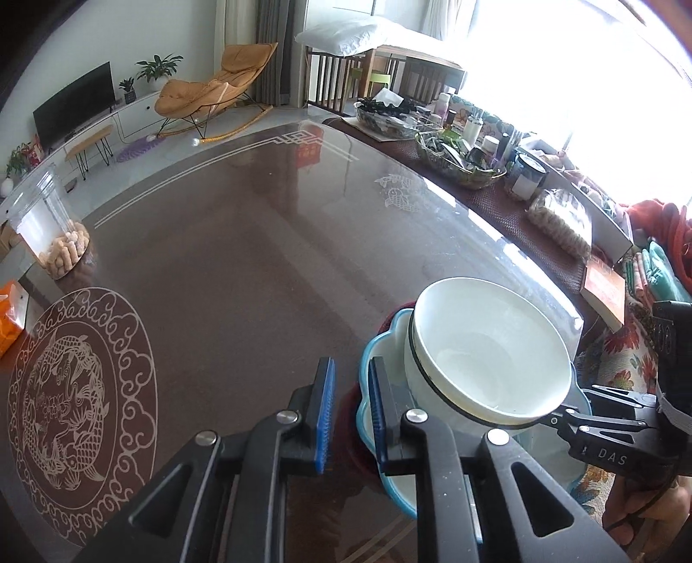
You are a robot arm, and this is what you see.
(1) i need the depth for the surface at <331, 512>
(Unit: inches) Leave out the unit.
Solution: 6.3
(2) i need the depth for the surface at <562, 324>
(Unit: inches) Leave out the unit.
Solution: 11.5
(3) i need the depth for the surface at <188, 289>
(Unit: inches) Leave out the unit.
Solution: 10.0
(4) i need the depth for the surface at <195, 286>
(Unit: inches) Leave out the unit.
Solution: 10.1
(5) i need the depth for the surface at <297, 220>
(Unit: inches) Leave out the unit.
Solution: 12.9
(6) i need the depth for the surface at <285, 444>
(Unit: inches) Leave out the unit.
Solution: 2.7
